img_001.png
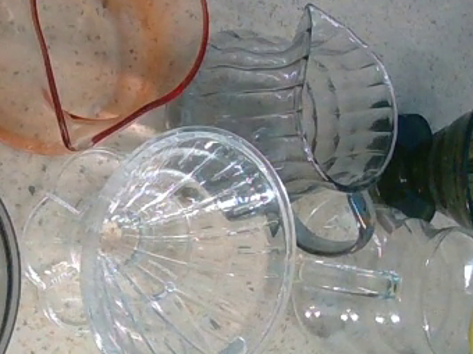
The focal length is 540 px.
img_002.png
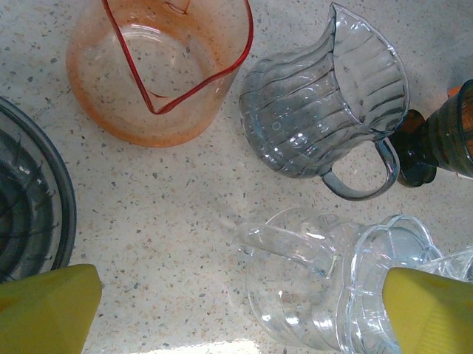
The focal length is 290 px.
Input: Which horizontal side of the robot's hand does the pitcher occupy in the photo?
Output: right
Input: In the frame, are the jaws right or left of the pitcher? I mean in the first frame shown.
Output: right
